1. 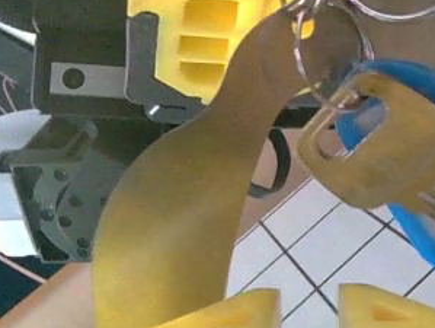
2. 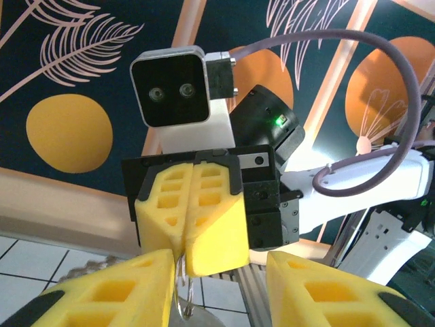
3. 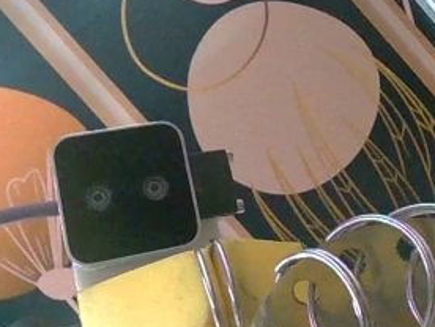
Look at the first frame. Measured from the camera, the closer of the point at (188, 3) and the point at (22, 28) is the point at (188, 3).
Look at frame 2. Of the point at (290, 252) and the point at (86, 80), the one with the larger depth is the point at (290, 252).
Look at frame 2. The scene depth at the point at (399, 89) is 65.7cm.
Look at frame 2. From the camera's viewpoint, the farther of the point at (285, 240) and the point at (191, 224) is the point at (285, 240).
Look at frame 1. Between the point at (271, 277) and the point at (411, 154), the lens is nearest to the point at (411, 154).
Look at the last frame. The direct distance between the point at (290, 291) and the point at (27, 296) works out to 71.9cm.
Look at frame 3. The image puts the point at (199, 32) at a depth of 80.8cm.
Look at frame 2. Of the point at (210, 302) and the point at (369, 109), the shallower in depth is the point at (210, 302).
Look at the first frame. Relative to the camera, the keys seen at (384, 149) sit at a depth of 9.3cm.
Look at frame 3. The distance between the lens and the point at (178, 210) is 20.0cm.
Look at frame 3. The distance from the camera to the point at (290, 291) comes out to 11.3cm.
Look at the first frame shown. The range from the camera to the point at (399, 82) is 9.1cm.
